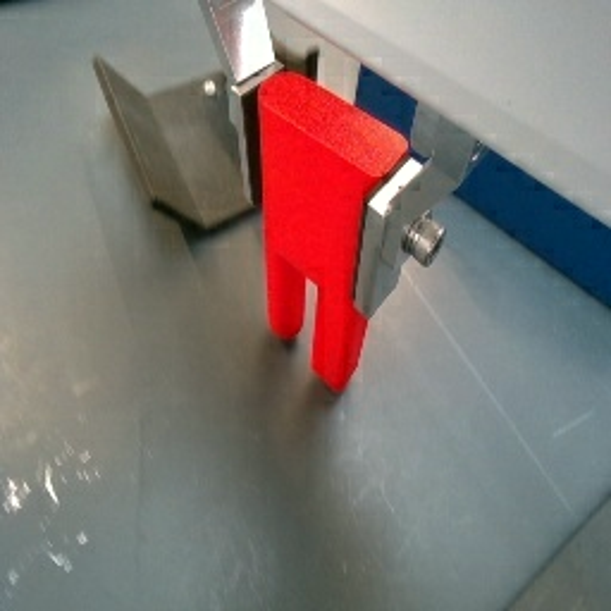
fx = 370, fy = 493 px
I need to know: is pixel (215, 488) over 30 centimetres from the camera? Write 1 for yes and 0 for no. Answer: 0
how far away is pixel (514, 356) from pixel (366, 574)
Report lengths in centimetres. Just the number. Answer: 12.7
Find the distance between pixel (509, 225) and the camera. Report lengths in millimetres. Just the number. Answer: 253
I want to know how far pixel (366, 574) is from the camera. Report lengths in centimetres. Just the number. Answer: 16.1
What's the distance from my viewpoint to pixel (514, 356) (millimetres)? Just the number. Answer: 214
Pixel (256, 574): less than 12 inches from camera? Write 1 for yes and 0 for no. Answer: 1
